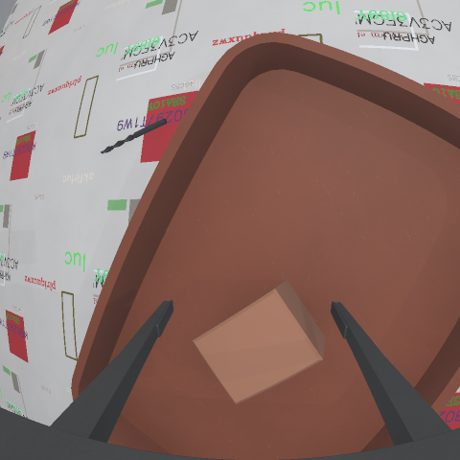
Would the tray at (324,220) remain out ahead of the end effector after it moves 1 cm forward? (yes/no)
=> Yes
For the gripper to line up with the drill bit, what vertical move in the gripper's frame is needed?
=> Up by 9.2 cm
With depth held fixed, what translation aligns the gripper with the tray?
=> Right by 3.8 cm / up by 3.9 cm
